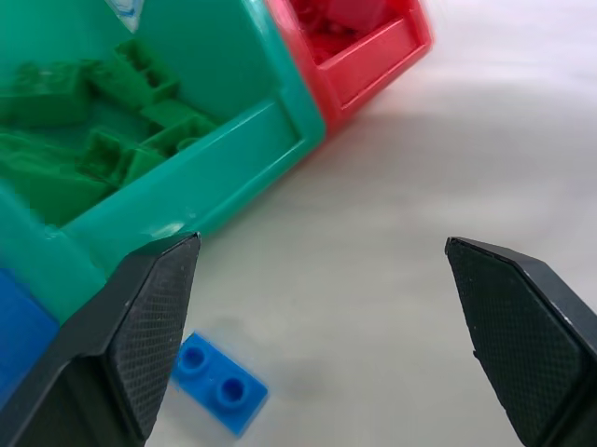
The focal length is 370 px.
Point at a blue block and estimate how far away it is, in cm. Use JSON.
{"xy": [206, 374], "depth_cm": 11.9}
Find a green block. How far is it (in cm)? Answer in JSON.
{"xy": [152, 81], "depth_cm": 19.6}
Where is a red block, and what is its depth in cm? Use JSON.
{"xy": [347, 64], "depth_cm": 18.5}
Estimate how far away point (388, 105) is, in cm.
22.9
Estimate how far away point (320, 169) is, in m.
0.19
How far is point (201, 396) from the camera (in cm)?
11.5
